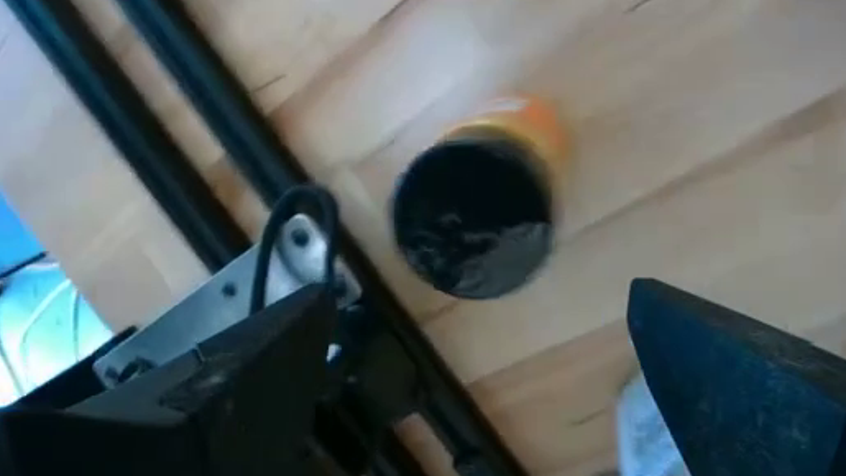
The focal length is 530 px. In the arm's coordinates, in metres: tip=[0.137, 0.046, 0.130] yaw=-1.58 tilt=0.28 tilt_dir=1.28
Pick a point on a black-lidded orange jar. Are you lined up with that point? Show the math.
Black-lidded orange jar: pixel (473, 214)
Where the gripper would land: (498, 245)
Offset right in the picture ≈ -0.007 m
Offset up in the picture ≈ 0.008 m
Picture right, in the arm's axes = (cos(yaw), sin(yaw)) = (cos(-1.58), sin(-1.58)) = (-0.009, -1.000)
Picture up, in the arm's axes = (-sin(yaw), cos(yaw)) = (1.000, -0.009)
Move = offset right * picture right + offset up * picture up = -0.007 * (-0.009, -1.000) + 0.008 * (1.000, -0.009) = (0.008, 0.007) m
New position = tip + move = (0.137, 0.046) + (0.008, 0.007) = (0.145, 0.053) m
Length of the move = sqrt(0.008^2 + 0.007^2) = 0.011 m
Lined up (within 0.02 m)? 0.011 < 0.02, so yes
